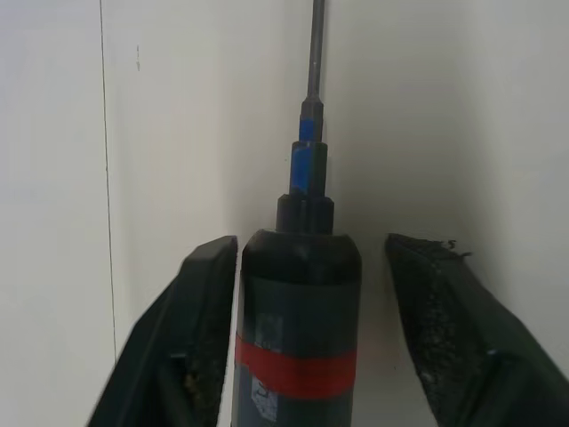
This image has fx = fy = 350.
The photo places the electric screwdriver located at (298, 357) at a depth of 3 in.
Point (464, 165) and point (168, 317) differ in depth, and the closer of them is point (168, 317).
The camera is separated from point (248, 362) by 4 in.
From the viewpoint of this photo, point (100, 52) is 6 in away.
